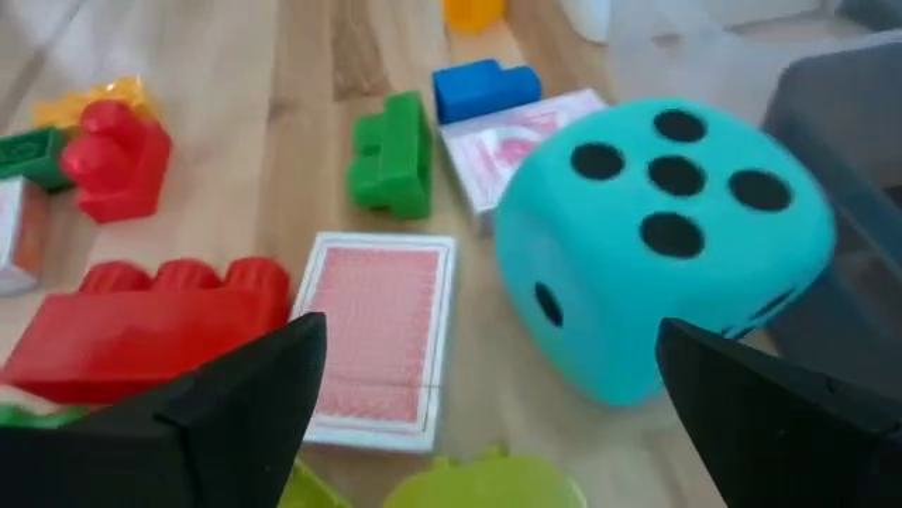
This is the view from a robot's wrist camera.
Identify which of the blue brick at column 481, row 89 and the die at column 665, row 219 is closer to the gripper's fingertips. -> the die
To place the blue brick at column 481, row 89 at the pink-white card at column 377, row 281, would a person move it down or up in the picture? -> down
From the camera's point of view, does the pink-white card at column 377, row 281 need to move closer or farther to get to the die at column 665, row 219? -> closer
